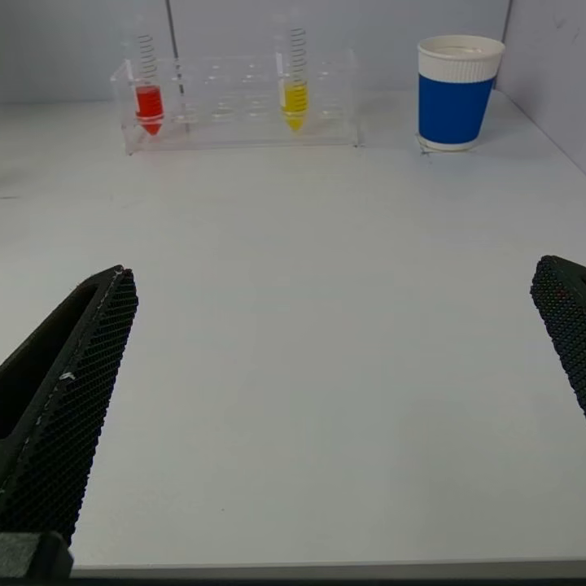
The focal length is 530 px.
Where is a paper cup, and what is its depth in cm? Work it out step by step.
Pixel: (461, 107)
Edges: (461, 35), (461, 150)
Apparent size = 150 - 35 = 115 px
True size: about 11.0 cm
Depth = focal length * true size / apparent size = 530 * 11.0 / 115 = 50.7 cm
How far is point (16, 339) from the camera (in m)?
0.320
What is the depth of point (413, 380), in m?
0.285
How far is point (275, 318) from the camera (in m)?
0.330
